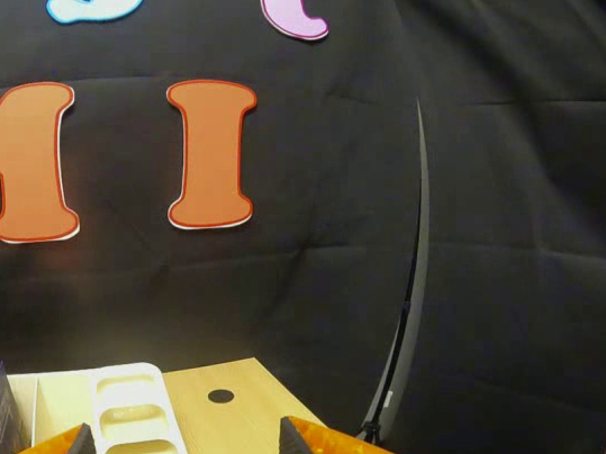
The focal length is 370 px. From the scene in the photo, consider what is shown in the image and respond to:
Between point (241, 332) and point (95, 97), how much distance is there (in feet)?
2.024

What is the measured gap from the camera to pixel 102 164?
529 mm

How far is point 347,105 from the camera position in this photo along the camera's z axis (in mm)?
783

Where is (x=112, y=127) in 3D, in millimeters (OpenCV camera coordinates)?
(-303, -202, 527)

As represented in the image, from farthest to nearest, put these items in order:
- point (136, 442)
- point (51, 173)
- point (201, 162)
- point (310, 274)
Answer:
point (310, 274) > point (201, 162) > point (51, 173) > point (136, 442)

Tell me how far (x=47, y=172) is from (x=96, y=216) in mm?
123

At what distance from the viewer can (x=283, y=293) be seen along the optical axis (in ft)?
2.588

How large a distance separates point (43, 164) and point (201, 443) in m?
0.615

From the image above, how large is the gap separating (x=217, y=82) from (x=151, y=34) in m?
0.161

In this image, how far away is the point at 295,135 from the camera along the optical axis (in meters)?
0.722

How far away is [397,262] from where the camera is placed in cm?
96.9

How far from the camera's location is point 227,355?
75.6cm

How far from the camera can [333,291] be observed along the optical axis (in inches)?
34.04

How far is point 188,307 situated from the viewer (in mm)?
674

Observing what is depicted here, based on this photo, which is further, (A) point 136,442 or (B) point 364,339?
(B) point 364,339

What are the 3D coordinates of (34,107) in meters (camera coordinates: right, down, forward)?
(-0.410, -0.246, 0.441)

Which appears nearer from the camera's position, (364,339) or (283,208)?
(283,208)

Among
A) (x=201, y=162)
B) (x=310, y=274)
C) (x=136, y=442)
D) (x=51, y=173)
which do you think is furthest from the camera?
(x=310, y=274)

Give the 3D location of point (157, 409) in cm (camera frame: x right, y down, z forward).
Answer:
(-17.8, 28.0, 39.7)

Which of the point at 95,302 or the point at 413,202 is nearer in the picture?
the point at 95,302

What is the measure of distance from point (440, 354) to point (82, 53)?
1.138 m

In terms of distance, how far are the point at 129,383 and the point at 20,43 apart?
2.246 feet

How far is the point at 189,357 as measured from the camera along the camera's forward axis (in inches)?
27.85
